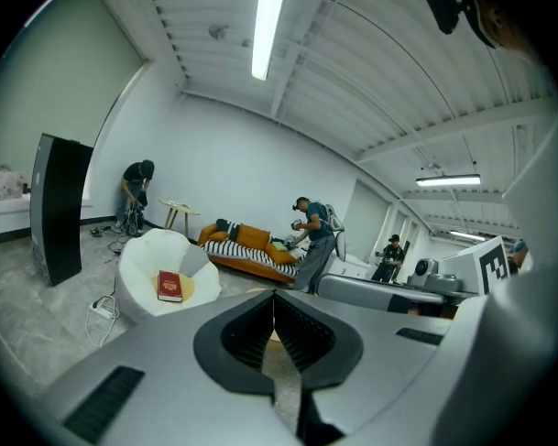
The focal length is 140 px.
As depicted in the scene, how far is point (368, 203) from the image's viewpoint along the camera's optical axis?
10.402ft

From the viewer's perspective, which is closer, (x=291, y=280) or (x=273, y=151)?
(x=291, y=280)

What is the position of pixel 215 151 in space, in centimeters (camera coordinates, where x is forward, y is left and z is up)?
(216.3, 112.2, 128.0)

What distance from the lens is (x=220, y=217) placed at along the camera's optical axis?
91.55 inches

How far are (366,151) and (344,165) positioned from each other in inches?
21.27

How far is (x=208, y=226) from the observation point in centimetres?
187.7

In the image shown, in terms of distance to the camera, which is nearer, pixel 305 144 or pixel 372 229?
pixel 305 144

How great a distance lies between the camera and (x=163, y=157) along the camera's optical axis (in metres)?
1.93

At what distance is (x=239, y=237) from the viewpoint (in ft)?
7.26

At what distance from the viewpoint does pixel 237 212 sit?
237.9 centimetres

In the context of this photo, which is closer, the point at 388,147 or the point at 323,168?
the point at 388,147

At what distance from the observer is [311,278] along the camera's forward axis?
181.8 centimetres

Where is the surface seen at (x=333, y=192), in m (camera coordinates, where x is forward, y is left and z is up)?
(2.723, -1.117, 0.621)

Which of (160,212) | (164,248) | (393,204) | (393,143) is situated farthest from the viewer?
(393,204)

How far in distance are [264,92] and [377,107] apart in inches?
68.45

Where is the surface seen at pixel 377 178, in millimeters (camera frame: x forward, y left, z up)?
(2730, -2283, 1022)

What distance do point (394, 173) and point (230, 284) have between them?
3837mm

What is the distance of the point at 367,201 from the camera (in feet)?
10.36

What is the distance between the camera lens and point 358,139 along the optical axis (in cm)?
211.3

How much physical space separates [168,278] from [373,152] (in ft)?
11.01

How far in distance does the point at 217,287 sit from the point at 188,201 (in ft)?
5.85

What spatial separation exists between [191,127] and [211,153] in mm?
682

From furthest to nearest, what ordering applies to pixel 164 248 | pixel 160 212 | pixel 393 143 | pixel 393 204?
pixel 393 204
pixel 160 212
pixel 393 143
pixel 164 248
